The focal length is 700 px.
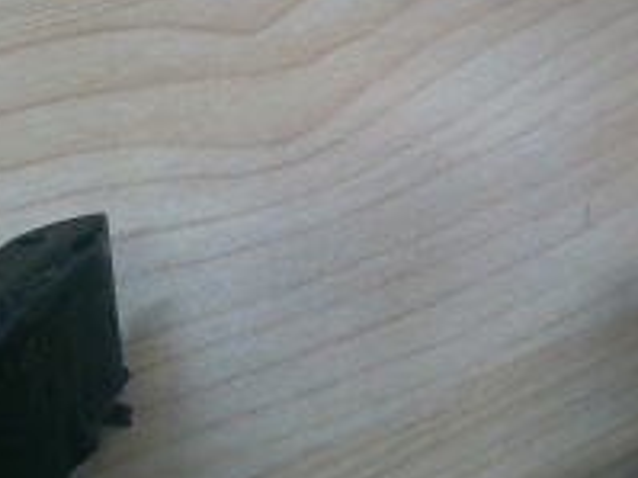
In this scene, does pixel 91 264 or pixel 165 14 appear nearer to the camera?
pixel 91 264

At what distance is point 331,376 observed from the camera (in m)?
0.131

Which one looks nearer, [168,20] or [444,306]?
[444,306]

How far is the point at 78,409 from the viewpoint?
8.8 cm

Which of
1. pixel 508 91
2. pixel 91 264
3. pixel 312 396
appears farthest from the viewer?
pixel 508 91

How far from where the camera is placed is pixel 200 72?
154 millimetres

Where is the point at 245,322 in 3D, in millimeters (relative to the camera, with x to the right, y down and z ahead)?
(-14, 16, 134)

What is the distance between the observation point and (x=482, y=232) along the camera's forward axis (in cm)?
14.1

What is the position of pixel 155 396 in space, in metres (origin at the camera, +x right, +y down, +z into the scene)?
(-0.030, 0.029, 0.129)

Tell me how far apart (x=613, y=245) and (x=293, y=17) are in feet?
0.284

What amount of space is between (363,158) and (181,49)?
48 millimetres

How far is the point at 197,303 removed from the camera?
13.6 centimetres

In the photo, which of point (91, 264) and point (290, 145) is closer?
point (91, 264)

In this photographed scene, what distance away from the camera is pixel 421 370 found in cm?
13.1

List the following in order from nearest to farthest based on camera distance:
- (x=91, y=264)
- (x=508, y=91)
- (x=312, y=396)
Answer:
(x=91, y=264)
(x=312, y=396)
(x=508, y=91)

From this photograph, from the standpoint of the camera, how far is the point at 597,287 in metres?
0.138

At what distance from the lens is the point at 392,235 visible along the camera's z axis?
141 mm

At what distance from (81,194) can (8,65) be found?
0.036 metres

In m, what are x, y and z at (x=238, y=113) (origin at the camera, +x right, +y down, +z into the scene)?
(-0.017, -0.027, 0.150)

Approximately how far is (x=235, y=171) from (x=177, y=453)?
57 mm

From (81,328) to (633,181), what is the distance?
0.115 meters

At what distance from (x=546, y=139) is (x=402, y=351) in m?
0.057

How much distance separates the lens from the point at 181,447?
12.6 centimetres
